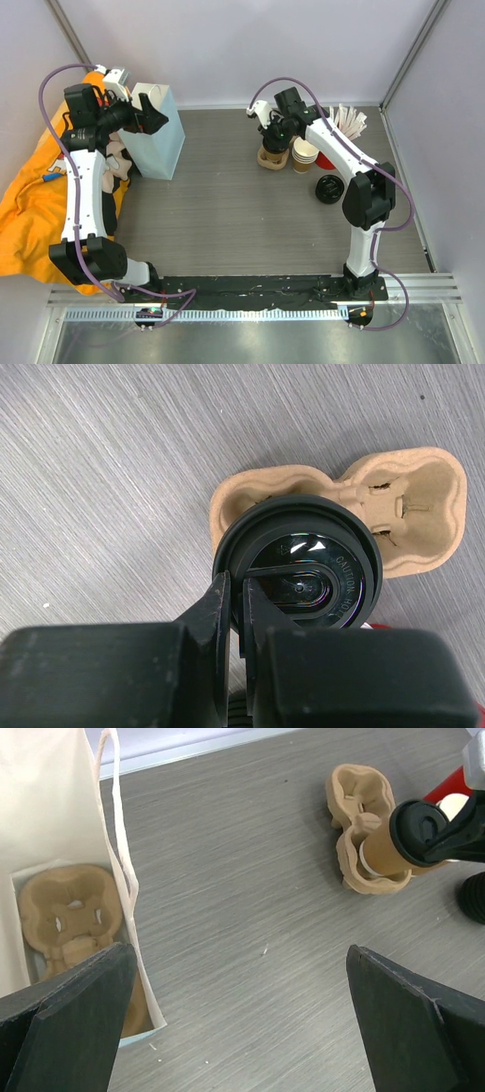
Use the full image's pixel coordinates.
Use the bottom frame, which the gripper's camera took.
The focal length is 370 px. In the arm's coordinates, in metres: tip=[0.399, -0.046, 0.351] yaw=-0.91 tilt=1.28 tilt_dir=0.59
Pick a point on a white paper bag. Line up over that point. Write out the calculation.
White paper bag: pixel (13, 802)
Spot straight below the gripper: (181, 1023)
Gap right in the image ~ -0.162 m
Gap up in the image ~ 0.159 m
Image right, in the arm's axes = (cos(yaw), sin(yaw)) = (cos(-0.91), sin(-0.91)) = (0.614, -0.790)
Image up, in the arm's axes = (-sin(yaw), cos(yaw)) = (0.790, 0.614)
Move = gap right * image right + gap up * image up = -0.162 * (0.614, -0.790) + 0.159 * (0.790, 0.614) = (0.026, 0.226) m
Goal = tip + move = (0.399, -0.046) + (0.026, 0.226) = (0.425, 0.180) m
Length of the move = sqrt(0.026**2 + 0.226**2) = 0.227 m
Lined up before moving (within 0.02 m)? 0.227 >= 0.02, so no
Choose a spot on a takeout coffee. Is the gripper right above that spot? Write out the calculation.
Takeout coffee: pixel (381, 852)
Spot straight below the gripper: (181, 1023)
Gap right in the image ~ 0.240 m
Gap up in the image ~ 0.210 m
Image right, in the arm's axes = (cos(yaw), sin(yaw)) = (cos(-0.91), sin(-0.91)) = (0.614, -0.790)
Image up, in the arm's axes = (-sin(yaw), cos(yaw)) = (0.790, 0.614)
Move = gap right * image right + gap up * image up = 0.240 * (0.614, -0.790) + 0.210 * (0.790, 0.614) = (0.313, -0.061) m
Goal = tip + move = (0.399, -0.046) + (0.313, -0.061) = (0.712, -0.107) m
Length of the move = sqrt(0.313**2 + (-0.061)**2) = 0.319 m
Lined up (within 0.02 m)? 0.319 >= 0.02, so no
